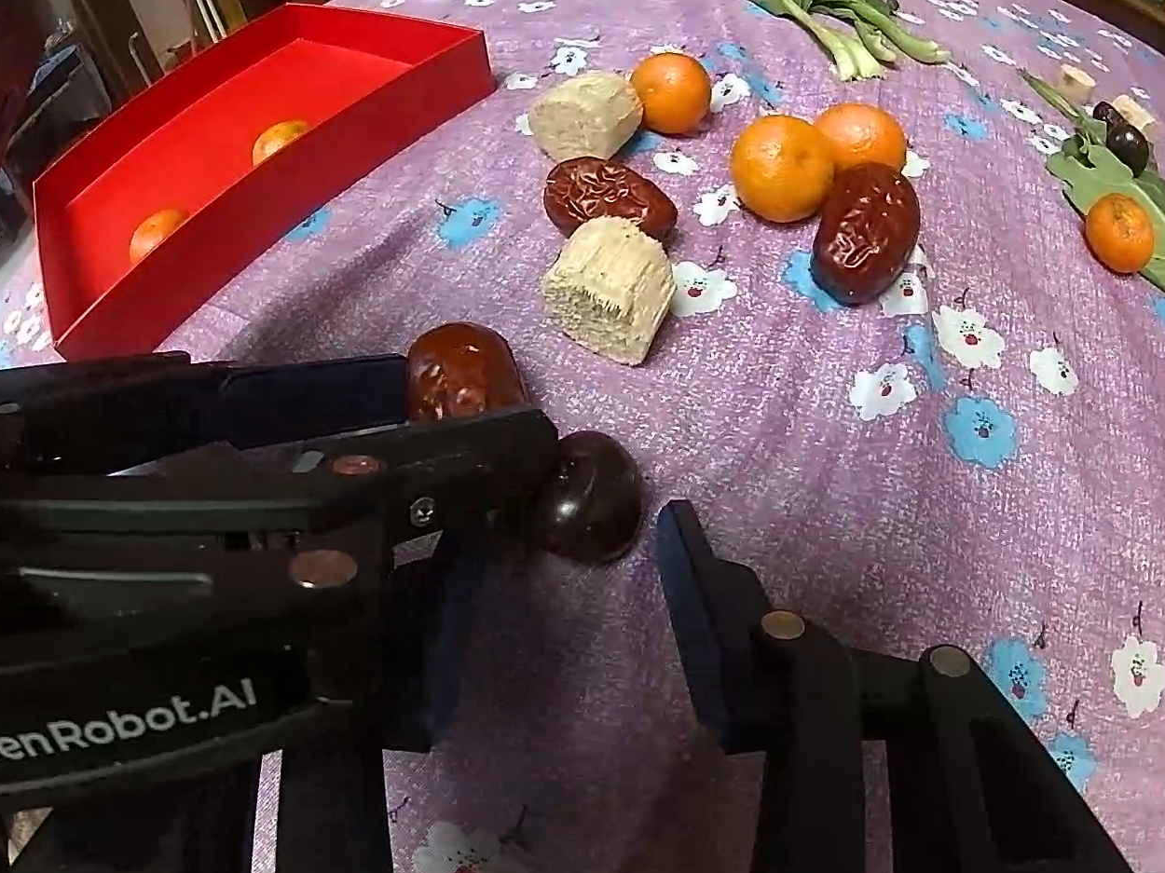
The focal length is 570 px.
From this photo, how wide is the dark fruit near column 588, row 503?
22 mm
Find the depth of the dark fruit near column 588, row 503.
112 mm
